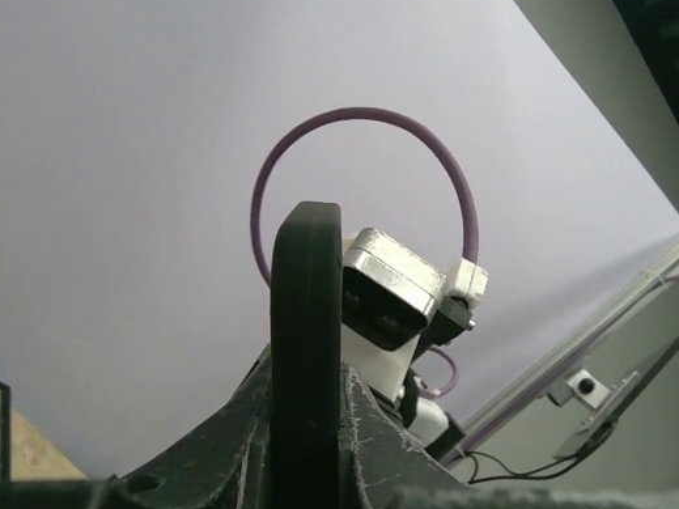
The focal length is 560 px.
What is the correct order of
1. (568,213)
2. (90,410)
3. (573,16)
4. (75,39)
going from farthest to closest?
1. (573,16)
2. (568,213)
3. (90,410)
4. (75,39)

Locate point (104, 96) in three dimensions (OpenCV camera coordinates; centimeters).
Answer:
(-30.3, -20.3, 72.9)

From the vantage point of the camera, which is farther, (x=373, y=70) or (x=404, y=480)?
(x=373, y=70)

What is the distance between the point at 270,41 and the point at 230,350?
0.425m

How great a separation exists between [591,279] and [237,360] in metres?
0.557

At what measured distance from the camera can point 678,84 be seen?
2387 millimetres

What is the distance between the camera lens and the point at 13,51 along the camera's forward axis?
0.705 m

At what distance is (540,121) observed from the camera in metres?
0.834

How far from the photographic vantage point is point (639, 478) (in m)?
2.735

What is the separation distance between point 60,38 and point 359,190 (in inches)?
16.84

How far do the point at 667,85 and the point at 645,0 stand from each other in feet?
1.180

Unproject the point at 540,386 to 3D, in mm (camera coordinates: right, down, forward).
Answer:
(306, 201, 843)

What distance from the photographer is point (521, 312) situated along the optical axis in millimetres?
861

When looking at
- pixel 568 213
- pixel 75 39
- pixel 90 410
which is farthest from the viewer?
pixel 568 213

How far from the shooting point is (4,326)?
73.9 cm

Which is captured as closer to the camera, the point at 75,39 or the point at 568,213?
the point at 75,39

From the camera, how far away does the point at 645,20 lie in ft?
7.583

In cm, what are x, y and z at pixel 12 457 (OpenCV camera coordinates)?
(-39.5, 24.4, 66.4)

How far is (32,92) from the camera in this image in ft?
2.342

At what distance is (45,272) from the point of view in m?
0.741

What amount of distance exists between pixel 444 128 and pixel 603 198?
0.278 m

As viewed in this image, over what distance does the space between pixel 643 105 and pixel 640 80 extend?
0.102 meters

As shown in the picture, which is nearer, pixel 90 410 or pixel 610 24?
pixel 90 410
